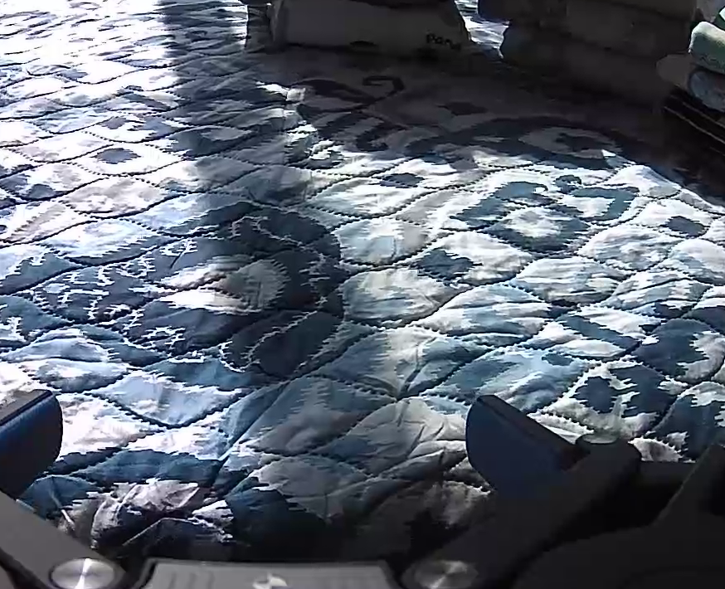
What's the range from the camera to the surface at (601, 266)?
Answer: 38.2 centimetres
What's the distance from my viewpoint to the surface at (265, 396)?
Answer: 30.2 centimetres
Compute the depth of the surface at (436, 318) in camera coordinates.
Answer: 34.4 centimetres
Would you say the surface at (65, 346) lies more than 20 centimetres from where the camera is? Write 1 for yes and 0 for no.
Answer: 1
